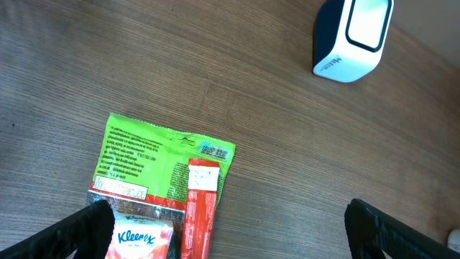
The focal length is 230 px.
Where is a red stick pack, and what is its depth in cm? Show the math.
Position in the image: (203, 175)
Edges: (186, 208), (214, 211)
Size in the image = sqrt((214 - 186)**2 + (211 - 208)**2) = 28 px
Real size ~ 2.8 cm
Depth = focal length * real size / size in the image = 230 * 2.8 / 28 = 23.0 cm
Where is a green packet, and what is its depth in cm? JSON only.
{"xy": [141, 173], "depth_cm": 22.7}
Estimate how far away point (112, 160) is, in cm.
22.0
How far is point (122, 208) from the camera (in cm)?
21.2
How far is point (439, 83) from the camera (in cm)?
50.8
